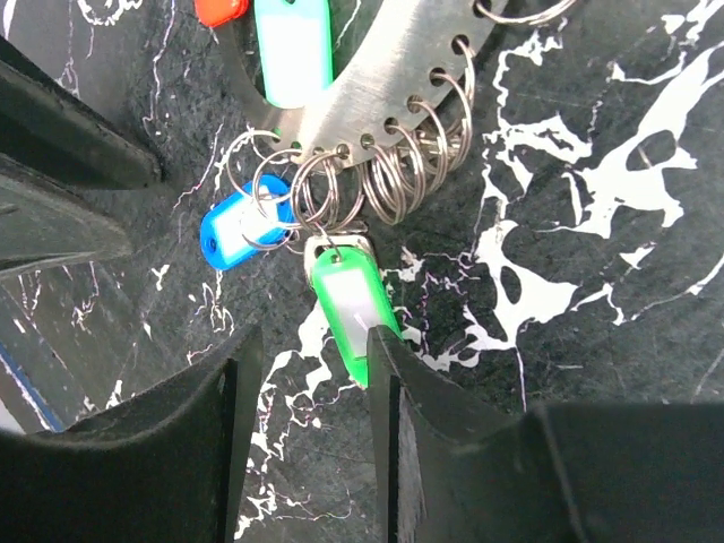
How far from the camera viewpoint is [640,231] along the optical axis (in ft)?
0.36

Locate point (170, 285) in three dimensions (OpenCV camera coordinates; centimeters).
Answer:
(-8.2, 0.6, 20.5)

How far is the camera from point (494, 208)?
0.407 ft

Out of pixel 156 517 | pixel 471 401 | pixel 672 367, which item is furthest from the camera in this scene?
pixel 672 367

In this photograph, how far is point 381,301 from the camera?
0.465 ft

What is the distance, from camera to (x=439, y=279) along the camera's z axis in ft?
0.45

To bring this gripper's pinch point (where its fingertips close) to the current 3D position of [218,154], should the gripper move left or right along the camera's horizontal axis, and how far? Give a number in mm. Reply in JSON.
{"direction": "left", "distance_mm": 34}

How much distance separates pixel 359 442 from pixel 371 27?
13.3 centimetres

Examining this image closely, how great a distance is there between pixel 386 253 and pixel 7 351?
334 millimetres

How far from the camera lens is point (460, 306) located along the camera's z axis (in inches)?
5.41

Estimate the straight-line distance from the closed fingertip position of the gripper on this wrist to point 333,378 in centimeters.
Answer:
3.0

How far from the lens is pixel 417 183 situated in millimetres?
127

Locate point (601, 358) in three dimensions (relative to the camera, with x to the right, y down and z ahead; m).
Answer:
(0.058, 0.021, 0.122)

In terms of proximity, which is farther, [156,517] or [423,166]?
[423,166]

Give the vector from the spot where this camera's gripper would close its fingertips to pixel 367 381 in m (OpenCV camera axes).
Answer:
(0.017, 0.016, 0.008)

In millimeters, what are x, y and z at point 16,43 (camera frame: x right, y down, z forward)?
(-154, -101, 209)

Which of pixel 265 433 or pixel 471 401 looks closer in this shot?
pixel 471 401

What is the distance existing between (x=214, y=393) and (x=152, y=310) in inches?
5.72

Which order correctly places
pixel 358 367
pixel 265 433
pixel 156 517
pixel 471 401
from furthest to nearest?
pixel 265 433 > pixel 358 367 > pixel 471 401 > pixel 156 517

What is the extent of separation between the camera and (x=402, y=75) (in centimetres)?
11.5

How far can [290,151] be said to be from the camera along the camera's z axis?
0.459 feet

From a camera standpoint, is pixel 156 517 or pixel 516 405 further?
pixel 516 405

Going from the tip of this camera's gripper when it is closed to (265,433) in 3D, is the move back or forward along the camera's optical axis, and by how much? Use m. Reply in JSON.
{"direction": "forward", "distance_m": 0.054}

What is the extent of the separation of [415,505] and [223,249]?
0.12 meters

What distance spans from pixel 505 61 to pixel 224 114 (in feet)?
0.30

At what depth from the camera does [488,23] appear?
10.6 cm

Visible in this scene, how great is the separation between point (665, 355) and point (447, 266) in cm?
5.5
